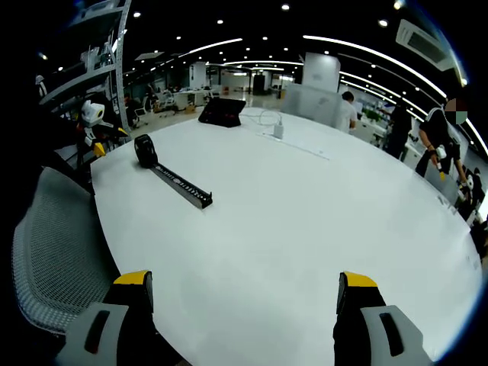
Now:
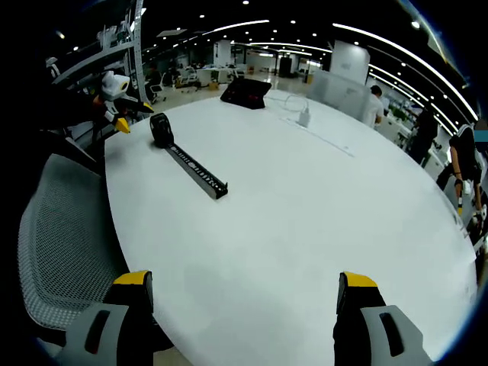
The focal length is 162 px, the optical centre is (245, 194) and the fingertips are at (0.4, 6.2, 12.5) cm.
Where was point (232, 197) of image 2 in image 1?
[219, 208]
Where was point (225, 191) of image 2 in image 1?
[210, 201]
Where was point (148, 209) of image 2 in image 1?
[138, 222]
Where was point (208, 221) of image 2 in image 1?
[196, 231]
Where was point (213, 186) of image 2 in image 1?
[198, 197]
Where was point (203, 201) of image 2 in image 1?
[190, 213]
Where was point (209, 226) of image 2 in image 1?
[198, 234]
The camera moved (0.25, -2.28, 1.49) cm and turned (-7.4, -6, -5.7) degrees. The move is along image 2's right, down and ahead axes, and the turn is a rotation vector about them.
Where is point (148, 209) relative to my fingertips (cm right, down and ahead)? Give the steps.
Same point in image 1: (138, 222)
Lens distortion: too large to triangulate
Estimated depth: about 24.1 cm
Right of the camera: about -16.7 cm
Down from the camera: about 2.5 cm
Offset = (right, down, depth) - fingertips = (-16.7, 2.5, 24.1) - (0.4, 6.2, 12.5) = (-17.1, -3.7, 11.6) cm
Would closing now pinch that exact spot? no
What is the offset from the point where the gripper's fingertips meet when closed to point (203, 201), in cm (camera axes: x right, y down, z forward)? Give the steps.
Same point in image 1: (190, 213)
Lens distortion: small
With the camera's turn undone = (190, 213) rotated by (7.4, 6, 5.7) degrees = (208, 187)
Parallax in y = 187 - 201 = -14 px
Pixels from centre = 187 - 194 = -7 px
Depth = (focal length * move down - pixels from centre * move ahead) / parallax = (162 * (-2.28) - (-7) * 1.49) / (-14) = (-369.36 - (-10.43)) / (-14) = -358.93 / (-14) = 25.6 cm
Right of the camera = (x - centre x) * depth / focal length = (203 - 245) * 25.6 / 162 = -6.6 cm
Down from the camera = (y - centre y) * depth / focal length = (201 - 194) * 25.6 / 162 = 1.1 cm
Offset = (right, down, depth) - fingertips = (-6.6, 1.1, 25.6) - (0.4, 6.2, 12.5) = (-7.0, -5.1, 13.1) cm
Would closing now pinch that exact spot? no
